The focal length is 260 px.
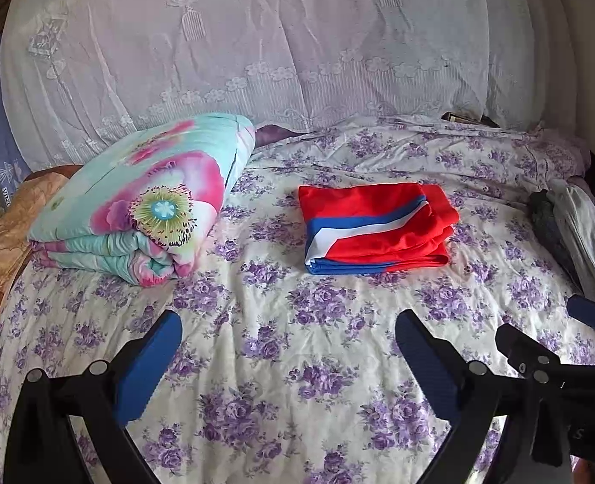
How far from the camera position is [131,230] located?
0.29m

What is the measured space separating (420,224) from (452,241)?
0.300ft

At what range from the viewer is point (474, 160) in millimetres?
451

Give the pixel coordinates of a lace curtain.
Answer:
[269,36]

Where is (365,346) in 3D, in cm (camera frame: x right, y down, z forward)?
(7.3, 11.2, 26.0)

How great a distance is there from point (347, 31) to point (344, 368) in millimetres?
613

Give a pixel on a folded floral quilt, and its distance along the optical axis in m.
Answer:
(141,199), 0.303 m

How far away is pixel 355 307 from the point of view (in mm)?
298

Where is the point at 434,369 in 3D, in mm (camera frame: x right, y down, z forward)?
(48, 44, 74)

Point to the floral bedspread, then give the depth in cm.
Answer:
[290, 344], 26.9 cm

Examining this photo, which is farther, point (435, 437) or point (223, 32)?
point (223, 32)

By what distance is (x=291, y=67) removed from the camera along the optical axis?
19.81 inches

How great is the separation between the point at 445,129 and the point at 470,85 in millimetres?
138

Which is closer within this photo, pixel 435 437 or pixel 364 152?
pixel 435 437

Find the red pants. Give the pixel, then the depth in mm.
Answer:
(376, 227), 370 mm

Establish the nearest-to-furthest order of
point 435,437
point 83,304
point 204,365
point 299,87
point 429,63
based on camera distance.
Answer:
point 435,437 < point 204,365 < point 83,304 < point 429,63 < point 299,87

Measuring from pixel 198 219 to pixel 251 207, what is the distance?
0.15m

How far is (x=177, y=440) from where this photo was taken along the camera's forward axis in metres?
0.18

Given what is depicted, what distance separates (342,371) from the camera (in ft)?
0.79

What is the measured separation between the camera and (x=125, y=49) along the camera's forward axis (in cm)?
41.3

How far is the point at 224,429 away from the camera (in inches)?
7.69
